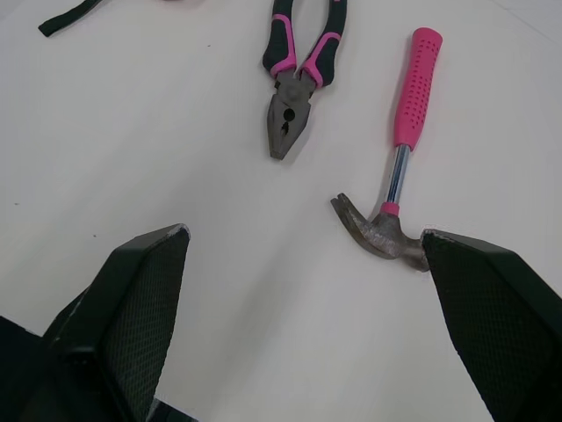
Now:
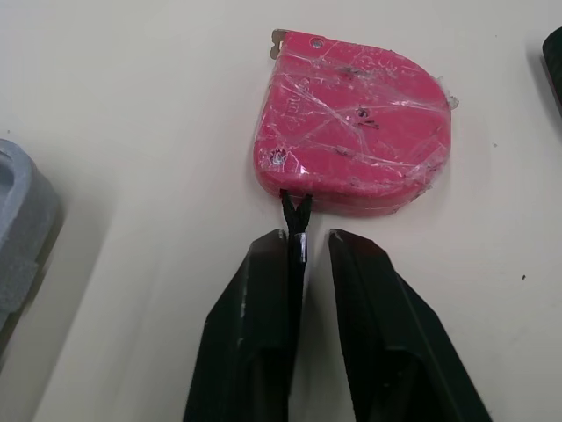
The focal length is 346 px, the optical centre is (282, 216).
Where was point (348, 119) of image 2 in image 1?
out of view
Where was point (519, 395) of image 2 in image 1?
[185, 66]
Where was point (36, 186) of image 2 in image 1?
out of view
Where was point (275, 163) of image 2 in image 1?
out of view
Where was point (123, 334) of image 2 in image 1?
out of view
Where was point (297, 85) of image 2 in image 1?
out of view
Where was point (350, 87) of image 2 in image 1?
out of view
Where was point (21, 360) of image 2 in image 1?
out of view
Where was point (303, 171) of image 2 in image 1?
out of view
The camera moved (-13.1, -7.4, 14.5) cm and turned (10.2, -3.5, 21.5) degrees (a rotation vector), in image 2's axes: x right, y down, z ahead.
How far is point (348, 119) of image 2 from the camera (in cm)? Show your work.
Match in image 1: out of view, so can't triangulate
Depth ~ 10.1 cm
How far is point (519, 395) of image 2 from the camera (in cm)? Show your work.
Match in image 1: (185, 66)
Lens distortion: small
With the camera's turn undone = (185, 66) rotated by (-10.2, 3.5, -21.5) degrees = (177, 173)
Shift in x = 177 - 519 = -342 px
Pixels from centre = 177 - 282 = -105 px
Depth = (focal length * move right - pixels from centre * move ahead) / shift = (346 * (-13.1) - (-105) * 14.5) / (-342) = (-4532.6 - (-1522.5)) / (-342) = -3010.1 / (-342) = 8.8 cm
